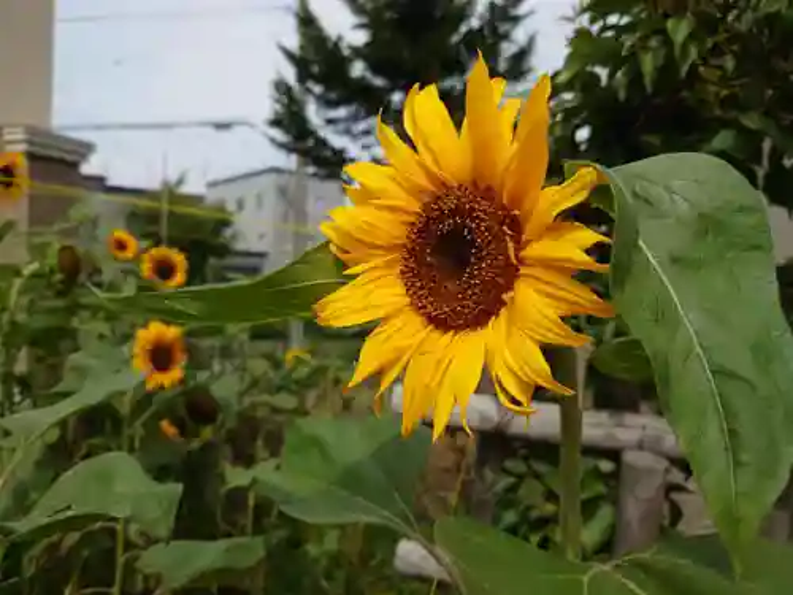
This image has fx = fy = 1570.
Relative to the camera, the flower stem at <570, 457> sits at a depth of 758 millimetres.
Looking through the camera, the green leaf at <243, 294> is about 737 millimetres away.
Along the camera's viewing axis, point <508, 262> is 688 millimetres out.
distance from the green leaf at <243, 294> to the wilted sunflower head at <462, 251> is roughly 108 millimetres
